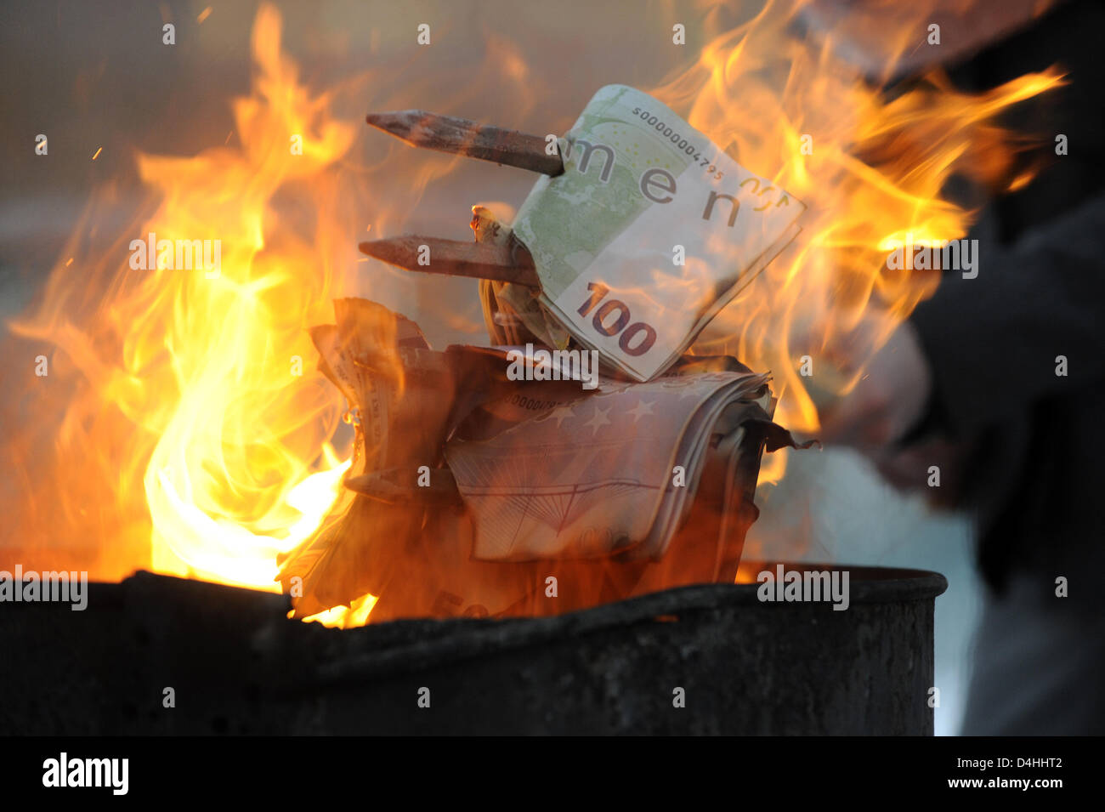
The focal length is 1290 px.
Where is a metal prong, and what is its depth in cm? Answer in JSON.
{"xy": [467, 139], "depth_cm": 44.0}
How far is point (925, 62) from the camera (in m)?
0.585
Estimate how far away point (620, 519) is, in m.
0.412
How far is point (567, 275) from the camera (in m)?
0.458
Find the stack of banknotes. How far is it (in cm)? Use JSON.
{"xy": [567, 421], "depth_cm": 44.0}
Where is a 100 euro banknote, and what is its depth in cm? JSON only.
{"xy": [644, 231], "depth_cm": 46.9}
